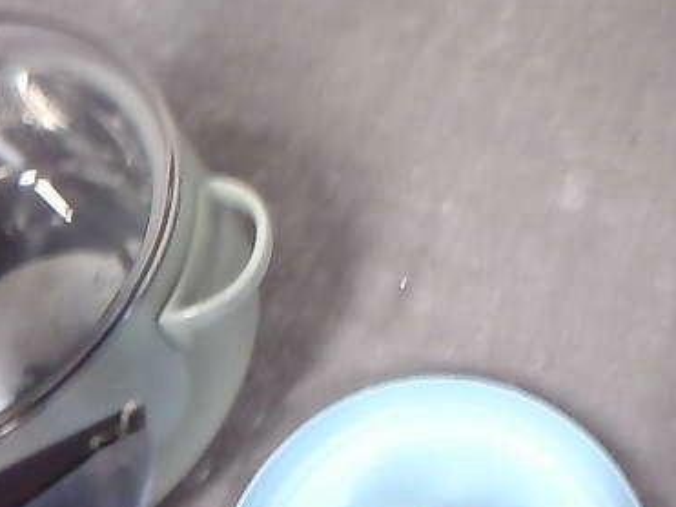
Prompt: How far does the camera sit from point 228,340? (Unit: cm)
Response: The camera is 38.7 centimetres from point 228,340.

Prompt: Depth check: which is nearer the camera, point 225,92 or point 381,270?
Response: Going with point 381,270.

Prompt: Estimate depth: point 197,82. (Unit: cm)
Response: About 57.6 centimetres.

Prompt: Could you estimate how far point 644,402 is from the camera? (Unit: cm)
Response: 40.2 centimetres or so.

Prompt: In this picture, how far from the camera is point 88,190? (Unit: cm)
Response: Roughly 45.9 centimetres.

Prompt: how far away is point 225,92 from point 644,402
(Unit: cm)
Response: Estimated: 33.8 centimetres.

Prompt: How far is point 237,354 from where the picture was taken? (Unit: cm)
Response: Somewhere near 40.1 centimetres.

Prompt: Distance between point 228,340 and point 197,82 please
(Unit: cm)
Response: Around 24.9 centimetres, point to point.

